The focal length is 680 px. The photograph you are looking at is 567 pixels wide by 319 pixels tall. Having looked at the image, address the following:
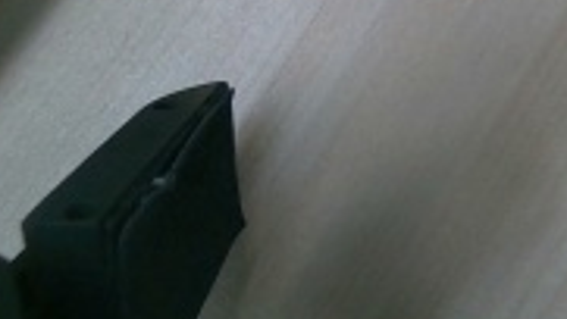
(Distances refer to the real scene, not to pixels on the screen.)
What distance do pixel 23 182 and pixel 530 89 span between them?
8.9 cm

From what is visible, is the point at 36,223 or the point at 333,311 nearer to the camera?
the point at 36,223

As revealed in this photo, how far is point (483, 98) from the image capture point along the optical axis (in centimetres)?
12.1

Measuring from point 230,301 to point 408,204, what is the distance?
1.35 inches

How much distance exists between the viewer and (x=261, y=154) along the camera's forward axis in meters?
0.122

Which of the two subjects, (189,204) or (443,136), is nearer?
(189,204)

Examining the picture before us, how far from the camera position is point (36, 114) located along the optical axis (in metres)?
0.123

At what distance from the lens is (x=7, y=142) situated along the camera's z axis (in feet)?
0.403

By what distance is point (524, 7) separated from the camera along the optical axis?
0.396 ft

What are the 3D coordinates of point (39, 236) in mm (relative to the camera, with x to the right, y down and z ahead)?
(-22, 7, 70)

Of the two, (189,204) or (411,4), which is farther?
(411,4)

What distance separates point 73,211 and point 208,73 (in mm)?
55

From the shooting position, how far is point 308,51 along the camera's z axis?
122 millimetres

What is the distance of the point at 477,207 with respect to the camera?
0.395ft

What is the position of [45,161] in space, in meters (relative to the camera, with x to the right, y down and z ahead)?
(-0.038, 0.000, 0.123)

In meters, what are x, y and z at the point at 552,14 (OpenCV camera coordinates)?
(0.051, -0.027, 0.120)

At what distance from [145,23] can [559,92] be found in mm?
76

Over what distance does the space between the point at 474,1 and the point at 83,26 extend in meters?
0.069

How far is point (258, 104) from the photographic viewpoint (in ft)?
0.399

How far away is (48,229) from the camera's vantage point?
6.9cm
